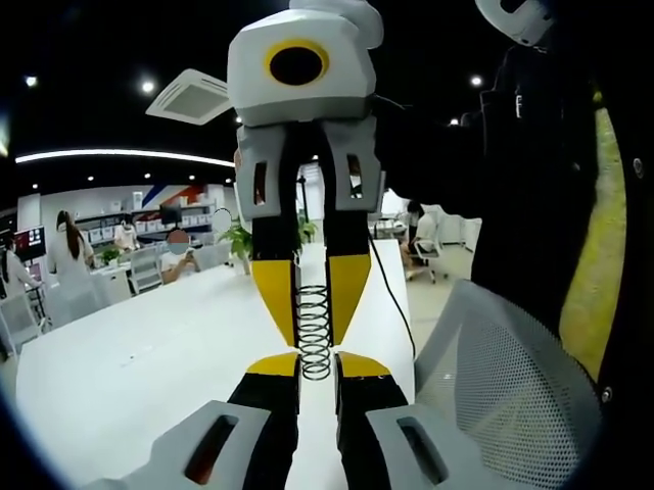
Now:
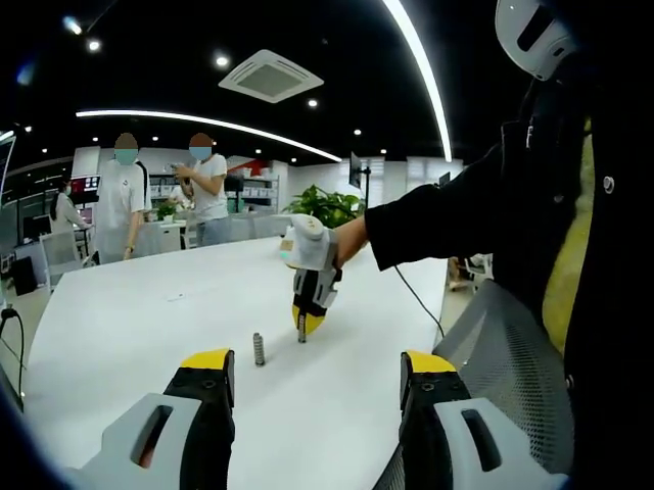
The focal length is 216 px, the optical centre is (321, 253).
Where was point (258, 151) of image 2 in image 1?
[191, 177]
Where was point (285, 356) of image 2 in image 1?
hidden
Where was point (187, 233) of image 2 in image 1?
[134, 275]
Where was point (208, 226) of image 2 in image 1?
[153, 264]
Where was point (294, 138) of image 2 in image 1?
[225, 158]
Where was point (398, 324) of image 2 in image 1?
[367, 343]
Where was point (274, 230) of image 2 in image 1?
[216, 258]
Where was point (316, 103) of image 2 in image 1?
[242, 119]
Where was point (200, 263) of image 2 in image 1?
[147, 312]
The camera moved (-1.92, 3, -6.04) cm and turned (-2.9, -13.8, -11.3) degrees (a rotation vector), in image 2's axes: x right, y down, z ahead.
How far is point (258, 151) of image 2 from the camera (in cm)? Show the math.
In image 1: (191, 177)
Lens distortion: too large to triangulate
Depth ≈ 576.1 cm
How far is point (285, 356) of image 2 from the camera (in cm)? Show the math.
In image 1: hidden, so can't triangulate
Depth ≈ 33.0 cm
